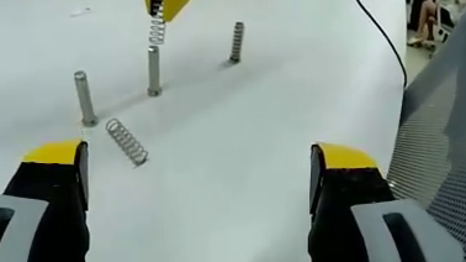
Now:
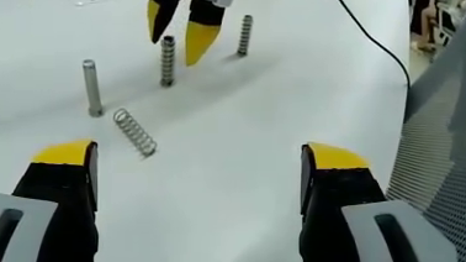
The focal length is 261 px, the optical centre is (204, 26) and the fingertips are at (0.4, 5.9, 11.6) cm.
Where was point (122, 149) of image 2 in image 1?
[114, 158]
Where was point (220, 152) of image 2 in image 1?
[211, 160]
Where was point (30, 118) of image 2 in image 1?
[25, 128]
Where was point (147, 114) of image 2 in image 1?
[138, 123]
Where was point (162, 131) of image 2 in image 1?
[154, 140]
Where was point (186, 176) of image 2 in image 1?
[178, 183]
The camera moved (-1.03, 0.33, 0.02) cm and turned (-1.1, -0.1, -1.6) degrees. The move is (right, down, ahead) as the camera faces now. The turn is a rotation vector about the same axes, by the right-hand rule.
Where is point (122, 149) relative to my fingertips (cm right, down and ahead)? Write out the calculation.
In image 1: (114, 158)
Lens distortion: too large to triangulate
Depth ≈ 19.8 cm
Right of the camera ≈ -7.0 cm
Down from the camera ≈ 10.5 cm
Offset = (right, down, depth) - fingertips = (-7.0, 10.5, 19.8) - (0.4, 5.9, 11.6) = (-7.4, 4.6, 8.2) cm
Between the fingers? no
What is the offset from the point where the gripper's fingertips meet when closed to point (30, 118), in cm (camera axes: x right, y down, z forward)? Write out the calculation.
In image 1: (25, 128)
Lens distortion: too large to triangulate
Depth ≈ 20.6 cm
Right of the camera ≈ -17.3 cm
Down from the camera ≈ 9.1 cm
Offset = (right, down, depth) - fingertips = (-17.3, 9.1, 20.6) - (0.4, 5.9, 11.6) = (-17.7, 3.2, 9.0) cm
Between the fingers? no
